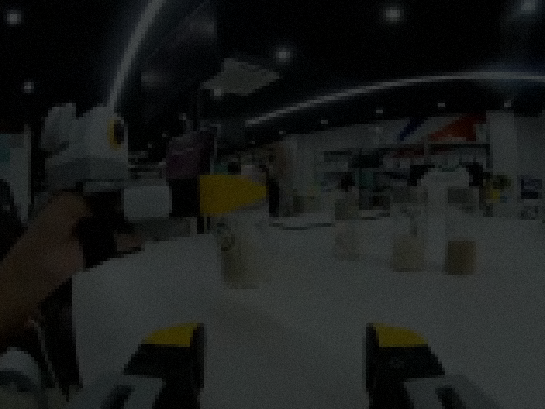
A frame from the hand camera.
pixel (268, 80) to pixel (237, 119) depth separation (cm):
100
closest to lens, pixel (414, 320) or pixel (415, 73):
pixel (414, 320)
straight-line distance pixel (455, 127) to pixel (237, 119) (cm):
455
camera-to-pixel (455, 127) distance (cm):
374
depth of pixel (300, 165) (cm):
583
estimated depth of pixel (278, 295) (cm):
26
